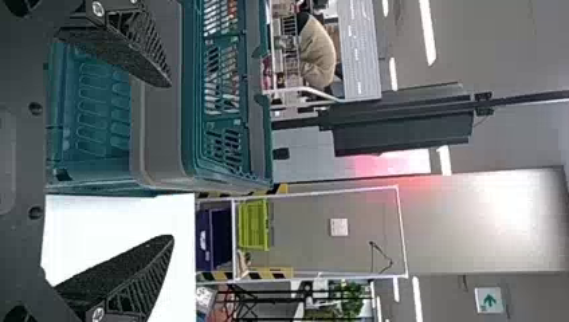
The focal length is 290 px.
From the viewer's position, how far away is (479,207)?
2.044 meters

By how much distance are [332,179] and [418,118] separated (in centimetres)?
92.9

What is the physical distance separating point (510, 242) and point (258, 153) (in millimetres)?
2209

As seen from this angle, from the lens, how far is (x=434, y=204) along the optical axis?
2.098 m

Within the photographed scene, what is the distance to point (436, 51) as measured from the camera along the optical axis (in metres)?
3.994

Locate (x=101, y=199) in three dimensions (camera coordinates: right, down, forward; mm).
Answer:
(-320, 67, 494)

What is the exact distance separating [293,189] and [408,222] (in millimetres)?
882

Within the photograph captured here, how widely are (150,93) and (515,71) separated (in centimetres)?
310.0

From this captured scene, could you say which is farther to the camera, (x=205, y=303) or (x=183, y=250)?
(x=205, y=303)

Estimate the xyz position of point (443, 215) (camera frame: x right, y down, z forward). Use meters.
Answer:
(1.107, 0.398, 2.075)

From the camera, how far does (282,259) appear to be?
2.215 metres

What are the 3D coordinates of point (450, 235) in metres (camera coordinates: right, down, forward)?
(1.141, 0.536, 2.048)

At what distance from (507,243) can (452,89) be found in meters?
1.222

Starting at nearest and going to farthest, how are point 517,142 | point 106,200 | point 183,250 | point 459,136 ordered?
point 106,200 < point 183,250 < point 459,136 < point 517,142

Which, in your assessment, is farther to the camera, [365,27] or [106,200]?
[365,27]

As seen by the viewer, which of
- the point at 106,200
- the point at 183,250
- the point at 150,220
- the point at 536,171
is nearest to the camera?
the point at 106,200

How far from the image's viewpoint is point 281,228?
7.392 feet

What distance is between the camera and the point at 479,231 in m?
2.019

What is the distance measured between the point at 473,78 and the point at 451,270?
2140 mm

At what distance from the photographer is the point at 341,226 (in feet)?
7.139

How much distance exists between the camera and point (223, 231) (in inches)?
81.77

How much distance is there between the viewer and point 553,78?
2.085 meters

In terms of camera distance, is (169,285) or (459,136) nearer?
(169,285)
